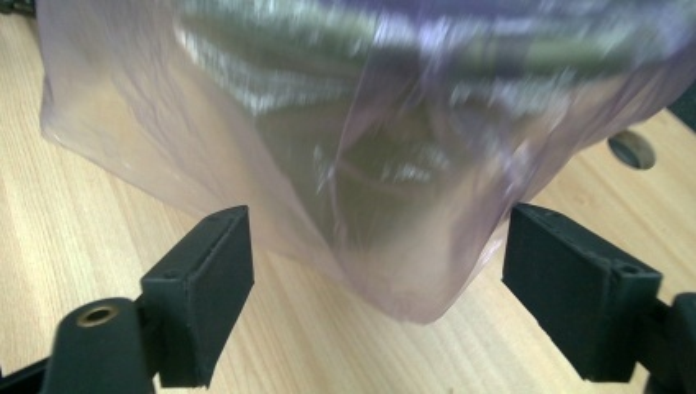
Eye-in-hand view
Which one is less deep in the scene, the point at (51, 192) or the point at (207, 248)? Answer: The point at (207, 248)
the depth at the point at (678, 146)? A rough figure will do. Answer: 359 millimeters
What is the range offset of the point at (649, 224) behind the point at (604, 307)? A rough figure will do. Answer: 245 millimeters
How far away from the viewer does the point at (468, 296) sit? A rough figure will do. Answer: 259 millimeters
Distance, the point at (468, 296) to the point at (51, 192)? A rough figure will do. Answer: 308 millimeters
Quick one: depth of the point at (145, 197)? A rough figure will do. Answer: 259 millimeters
